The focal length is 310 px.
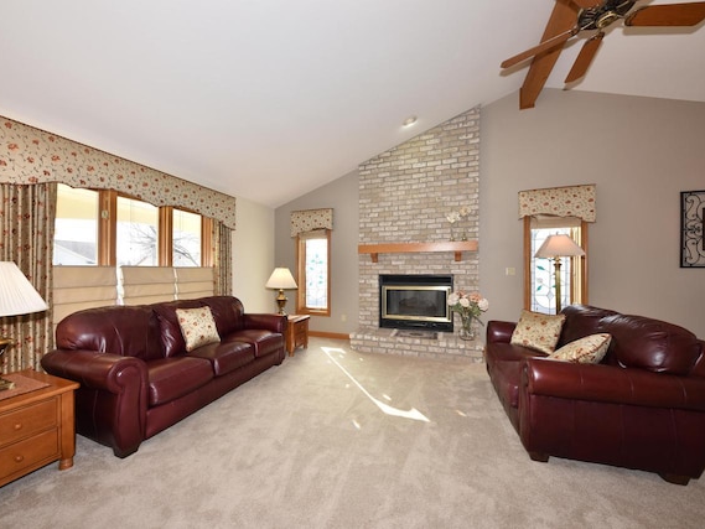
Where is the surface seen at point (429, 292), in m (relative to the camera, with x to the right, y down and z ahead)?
(1.23, 0.47, 5.06)

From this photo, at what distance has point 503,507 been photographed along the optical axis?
5.39ft

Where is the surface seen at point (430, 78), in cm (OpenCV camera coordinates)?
(89, -214, 360)

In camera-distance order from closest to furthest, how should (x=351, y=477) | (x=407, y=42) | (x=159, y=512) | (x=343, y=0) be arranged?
1. (x=159, y=512)
2. (x=351, y=477)
3. (x=343, y=0)
4. (x=407, y=42)

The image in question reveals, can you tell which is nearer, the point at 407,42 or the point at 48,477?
the point at 48,477

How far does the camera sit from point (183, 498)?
1.61m

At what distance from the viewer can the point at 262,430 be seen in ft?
7.59

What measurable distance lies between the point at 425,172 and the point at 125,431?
4843mm

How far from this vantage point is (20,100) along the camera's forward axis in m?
2.20

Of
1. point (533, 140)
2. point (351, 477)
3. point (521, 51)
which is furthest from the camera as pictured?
point (533, 140)

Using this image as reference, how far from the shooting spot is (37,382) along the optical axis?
1.88 m

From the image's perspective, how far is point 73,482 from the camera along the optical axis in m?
1.71

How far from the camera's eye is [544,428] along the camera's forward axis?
78.9 inches

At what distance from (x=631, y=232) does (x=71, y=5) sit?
594 cm

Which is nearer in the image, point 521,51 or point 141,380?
point 141,380

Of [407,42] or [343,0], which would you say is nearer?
[343,0]

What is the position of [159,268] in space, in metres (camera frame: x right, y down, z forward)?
(-2.33, 0.05, 3.60)

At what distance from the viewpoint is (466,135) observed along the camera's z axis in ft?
16.0

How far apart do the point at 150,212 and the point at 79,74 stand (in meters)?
1.75

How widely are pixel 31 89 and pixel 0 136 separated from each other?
0.45m

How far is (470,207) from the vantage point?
4817mm

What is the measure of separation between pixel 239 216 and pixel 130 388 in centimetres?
344

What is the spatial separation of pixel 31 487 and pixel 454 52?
479 cm
